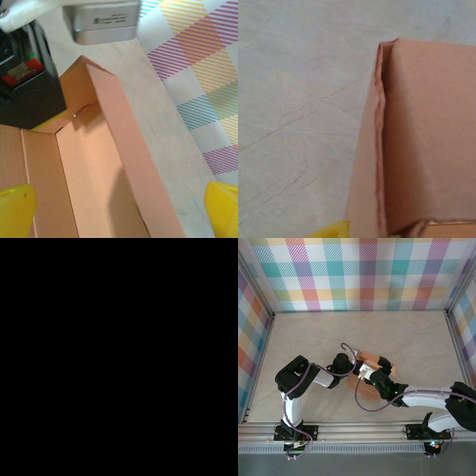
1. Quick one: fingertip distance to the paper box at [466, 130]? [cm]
Approx. 6 centimeters.
